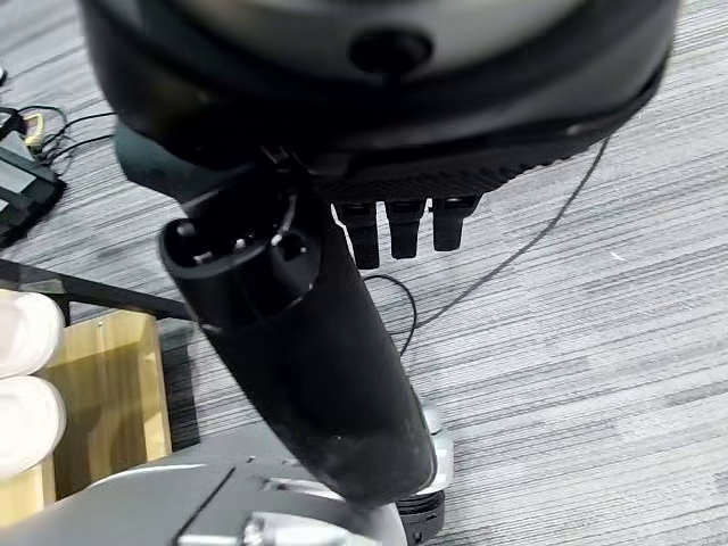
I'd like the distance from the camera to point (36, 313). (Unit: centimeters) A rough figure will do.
35 centimeters
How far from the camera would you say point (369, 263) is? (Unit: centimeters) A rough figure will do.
16 centimeters
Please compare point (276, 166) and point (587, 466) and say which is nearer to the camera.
Point (276, 166)
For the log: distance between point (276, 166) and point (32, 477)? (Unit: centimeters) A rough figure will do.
46 centimeters
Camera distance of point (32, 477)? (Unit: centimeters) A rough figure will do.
33 centimeters
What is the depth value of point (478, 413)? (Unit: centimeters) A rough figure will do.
54 centimeters
